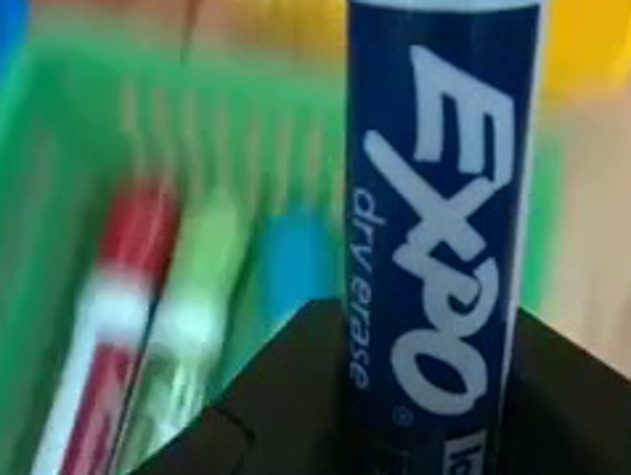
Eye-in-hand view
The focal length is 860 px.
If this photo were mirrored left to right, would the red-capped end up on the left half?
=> no
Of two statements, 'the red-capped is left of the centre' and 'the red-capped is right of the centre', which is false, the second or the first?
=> the second
